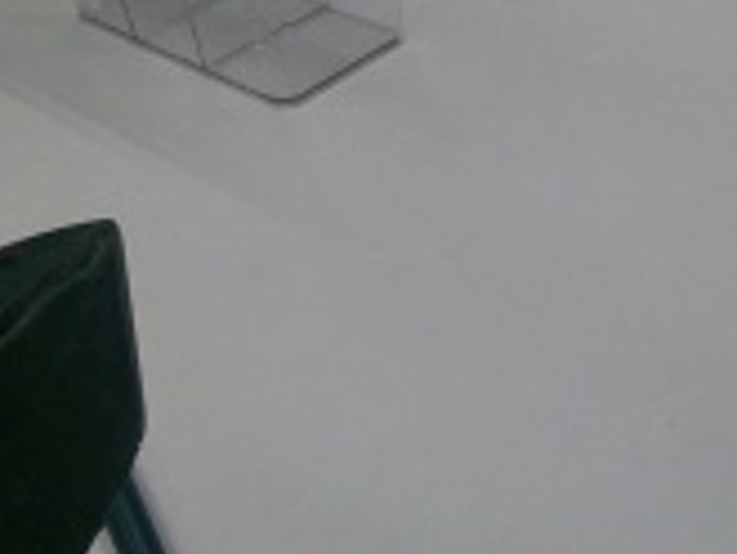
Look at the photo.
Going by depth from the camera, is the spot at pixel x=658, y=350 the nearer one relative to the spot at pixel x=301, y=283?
Yes.

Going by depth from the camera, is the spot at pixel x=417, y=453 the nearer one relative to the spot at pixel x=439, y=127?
Yes.

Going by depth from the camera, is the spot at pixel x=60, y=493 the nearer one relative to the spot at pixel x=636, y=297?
Yes.

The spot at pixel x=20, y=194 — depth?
304 mm.

